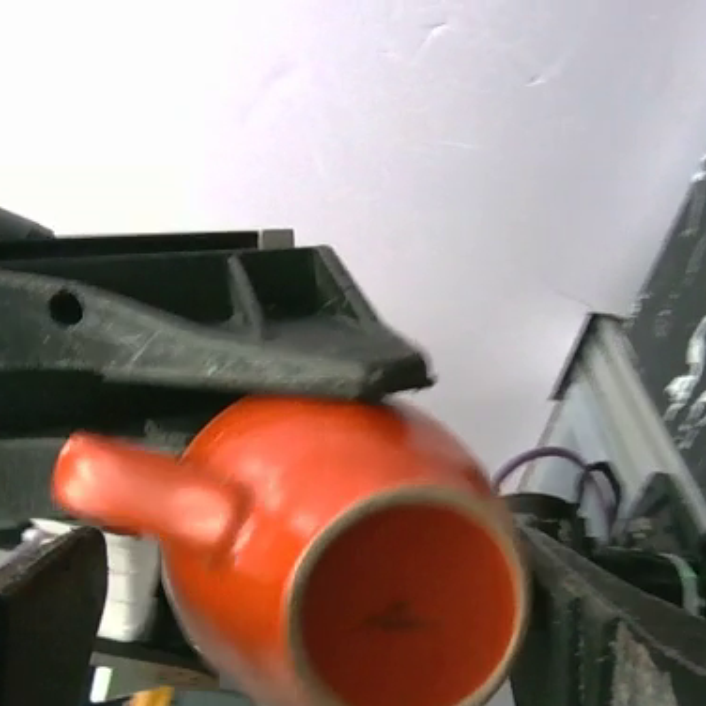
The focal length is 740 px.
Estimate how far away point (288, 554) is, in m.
0.104
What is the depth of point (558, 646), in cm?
11.3
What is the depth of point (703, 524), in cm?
44.4
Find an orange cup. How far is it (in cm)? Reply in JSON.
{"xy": [346, 567], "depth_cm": 10.6}
